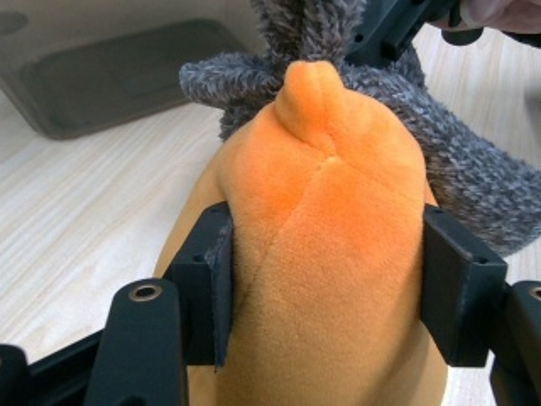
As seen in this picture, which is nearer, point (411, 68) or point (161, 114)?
point (411, 68)

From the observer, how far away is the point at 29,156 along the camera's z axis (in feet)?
0.873

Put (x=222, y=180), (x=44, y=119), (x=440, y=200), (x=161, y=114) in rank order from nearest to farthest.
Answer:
(x=222, y=180), (x=440, y=200), (x=44, y=119), (x=161, y=114)

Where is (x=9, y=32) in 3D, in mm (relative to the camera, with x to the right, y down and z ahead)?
(-143, -93, 206)

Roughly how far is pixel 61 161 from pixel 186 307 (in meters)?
0.238

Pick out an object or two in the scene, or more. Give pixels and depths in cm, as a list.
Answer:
- orange plush (328,246): 7.9 cm

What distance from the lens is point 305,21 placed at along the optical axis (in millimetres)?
103

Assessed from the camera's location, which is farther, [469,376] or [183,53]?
[183,53]

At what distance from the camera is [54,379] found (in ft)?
0.201

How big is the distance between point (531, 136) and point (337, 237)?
0.304m

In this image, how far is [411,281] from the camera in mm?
82

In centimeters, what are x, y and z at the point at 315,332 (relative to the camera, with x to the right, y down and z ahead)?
(1.0, 2.8, 7.7)

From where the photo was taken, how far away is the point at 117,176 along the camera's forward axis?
25.7 cm

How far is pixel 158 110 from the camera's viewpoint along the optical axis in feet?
0.971

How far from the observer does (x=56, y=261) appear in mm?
219

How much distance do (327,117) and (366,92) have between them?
37mm

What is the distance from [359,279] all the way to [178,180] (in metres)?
0.200

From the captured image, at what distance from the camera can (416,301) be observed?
8.3 centimetres
